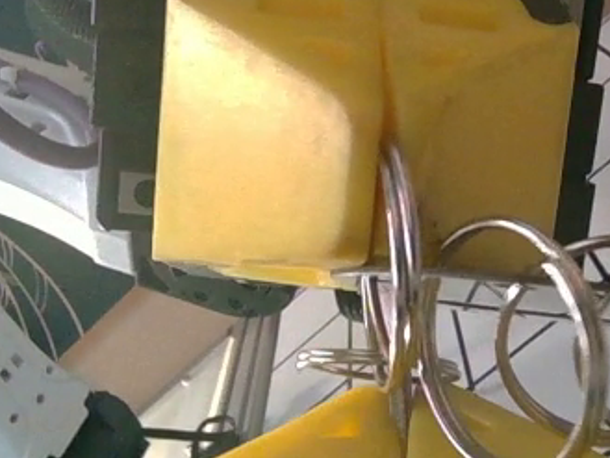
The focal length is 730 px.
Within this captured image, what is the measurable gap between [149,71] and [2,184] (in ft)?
0.564

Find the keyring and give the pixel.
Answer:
[399, 234]

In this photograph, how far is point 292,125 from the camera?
0.236 feet

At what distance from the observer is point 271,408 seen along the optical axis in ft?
2.050

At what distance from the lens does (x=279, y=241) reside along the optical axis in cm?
7.6

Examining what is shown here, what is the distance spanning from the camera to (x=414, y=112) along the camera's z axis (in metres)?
0.067

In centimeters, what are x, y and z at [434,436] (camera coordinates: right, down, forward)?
(1.4, 2.1, 7.7)

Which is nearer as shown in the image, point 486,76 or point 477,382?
point 486,76

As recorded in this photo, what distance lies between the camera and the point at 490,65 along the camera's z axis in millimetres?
73

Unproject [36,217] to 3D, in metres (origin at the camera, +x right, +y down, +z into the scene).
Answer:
(-0.103, -0.005, 0.295)

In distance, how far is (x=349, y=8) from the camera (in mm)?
87

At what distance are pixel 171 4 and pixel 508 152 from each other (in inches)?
1.64

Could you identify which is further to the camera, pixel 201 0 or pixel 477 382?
pixel 477 382

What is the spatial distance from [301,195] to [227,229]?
0.041 ft

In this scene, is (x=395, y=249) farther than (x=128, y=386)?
No

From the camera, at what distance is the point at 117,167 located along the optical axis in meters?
0.155

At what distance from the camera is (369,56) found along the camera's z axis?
74 mm

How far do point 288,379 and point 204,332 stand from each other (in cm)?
24.2
